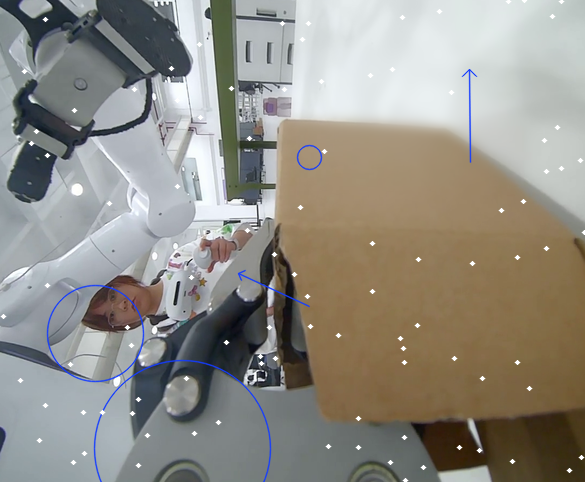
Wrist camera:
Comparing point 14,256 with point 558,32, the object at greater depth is point 14,256.
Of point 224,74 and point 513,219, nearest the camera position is point 513,219.
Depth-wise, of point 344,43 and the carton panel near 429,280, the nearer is the carton panel near 429,280.
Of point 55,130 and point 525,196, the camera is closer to point 525,196.
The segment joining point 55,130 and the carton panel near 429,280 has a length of 23.7 centimeters.
